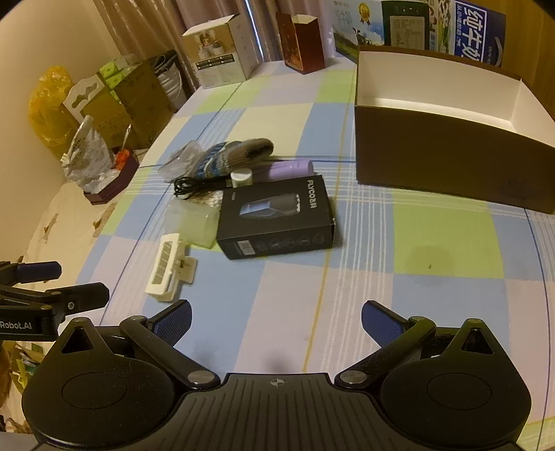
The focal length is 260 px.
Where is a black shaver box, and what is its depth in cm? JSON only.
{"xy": [277, 219], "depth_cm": 27.7}
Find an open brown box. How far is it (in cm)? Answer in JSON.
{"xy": [447, 156], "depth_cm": 24.3}
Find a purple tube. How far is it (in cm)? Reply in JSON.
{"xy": [291, 169], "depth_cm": 34.6}
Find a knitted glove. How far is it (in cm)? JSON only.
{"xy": [232, 158], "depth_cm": 31.7}
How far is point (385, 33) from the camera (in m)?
0.36
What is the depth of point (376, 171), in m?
0.31
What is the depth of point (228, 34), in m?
0.47
